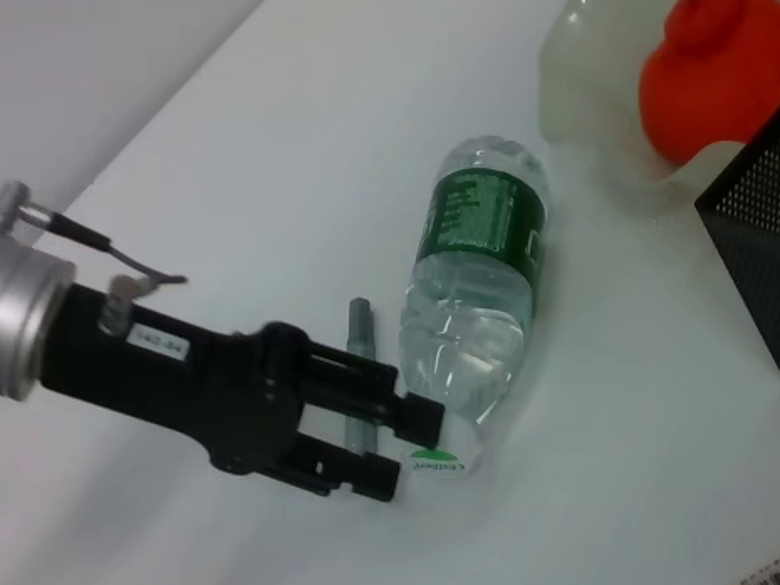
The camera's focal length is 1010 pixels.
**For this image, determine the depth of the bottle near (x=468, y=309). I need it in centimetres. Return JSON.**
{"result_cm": 45.8}

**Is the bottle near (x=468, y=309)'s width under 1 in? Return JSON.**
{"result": false}

